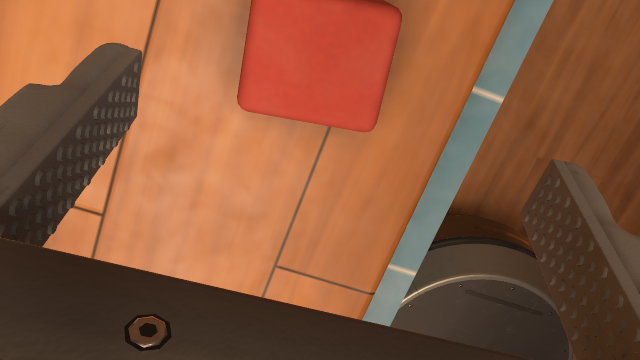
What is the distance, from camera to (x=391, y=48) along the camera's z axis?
1.103 ft

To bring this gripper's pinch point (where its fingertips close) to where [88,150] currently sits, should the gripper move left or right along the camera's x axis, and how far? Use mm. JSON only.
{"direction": "left", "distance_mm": 55}

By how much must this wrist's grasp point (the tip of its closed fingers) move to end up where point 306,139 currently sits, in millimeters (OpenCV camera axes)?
(-16, -18, 265)

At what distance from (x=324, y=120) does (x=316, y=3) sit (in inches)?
2.76

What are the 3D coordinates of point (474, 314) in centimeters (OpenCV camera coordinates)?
(33.0, 28.8, 120.1)

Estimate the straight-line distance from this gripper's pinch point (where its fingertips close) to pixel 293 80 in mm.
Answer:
195

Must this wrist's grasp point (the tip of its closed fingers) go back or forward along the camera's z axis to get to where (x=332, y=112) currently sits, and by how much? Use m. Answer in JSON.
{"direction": "forward", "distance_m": 0.196}

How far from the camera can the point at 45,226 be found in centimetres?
10.4

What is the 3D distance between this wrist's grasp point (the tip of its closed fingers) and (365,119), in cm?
20.2

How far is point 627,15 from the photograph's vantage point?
1.227 meters

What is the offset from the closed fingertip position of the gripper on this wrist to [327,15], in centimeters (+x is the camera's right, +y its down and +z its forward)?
(-0.2, -8.4, 17.3)

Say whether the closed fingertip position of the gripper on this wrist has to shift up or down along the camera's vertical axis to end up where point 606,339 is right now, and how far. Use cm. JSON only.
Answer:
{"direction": "down", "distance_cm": 4.3}

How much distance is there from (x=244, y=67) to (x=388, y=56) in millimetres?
87

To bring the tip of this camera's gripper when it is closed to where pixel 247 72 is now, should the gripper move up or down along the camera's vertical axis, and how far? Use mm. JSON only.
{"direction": "up", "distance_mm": 53}

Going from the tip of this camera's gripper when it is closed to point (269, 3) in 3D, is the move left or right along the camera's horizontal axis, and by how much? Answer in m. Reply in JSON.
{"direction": "left", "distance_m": 0.035}

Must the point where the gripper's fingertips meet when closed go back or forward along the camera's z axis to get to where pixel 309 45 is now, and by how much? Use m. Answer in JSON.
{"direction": "forward", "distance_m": 0.180}

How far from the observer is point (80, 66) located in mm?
126

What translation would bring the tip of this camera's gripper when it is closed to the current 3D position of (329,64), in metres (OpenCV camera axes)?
(-0.001, -0.058, 0.184)

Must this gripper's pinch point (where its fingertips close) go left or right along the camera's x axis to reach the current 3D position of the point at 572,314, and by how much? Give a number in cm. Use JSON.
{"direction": "right", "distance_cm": 4.9}

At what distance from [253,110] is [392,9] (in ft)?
0.337
